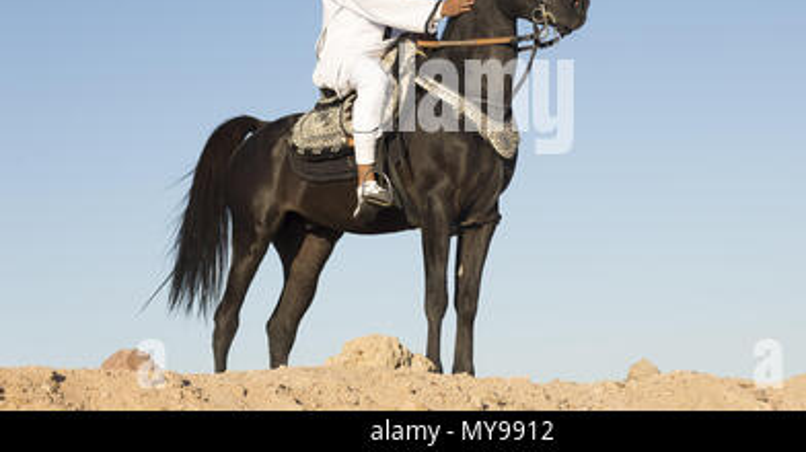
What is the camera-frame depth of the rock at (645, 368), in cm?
1019.5
